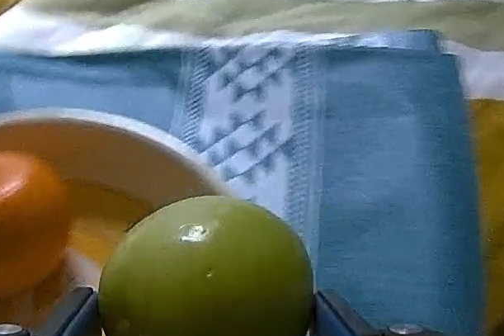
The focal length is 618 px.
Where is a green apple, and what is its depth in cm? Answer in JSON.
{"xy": [206, 299], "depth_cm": 12.2}
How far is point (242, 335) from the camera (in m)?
0.122
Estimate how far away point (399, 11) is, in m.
0.619
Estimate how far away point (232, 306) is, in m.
0.122
